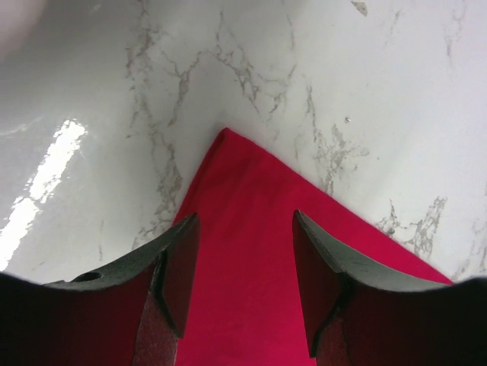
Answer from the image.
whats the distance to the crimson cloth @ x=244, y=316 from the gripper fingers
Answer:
~70 millimeters
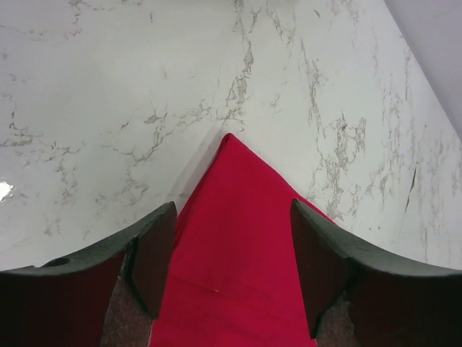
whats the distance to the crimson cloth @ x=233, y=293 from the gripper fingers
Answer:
~121 millimeters
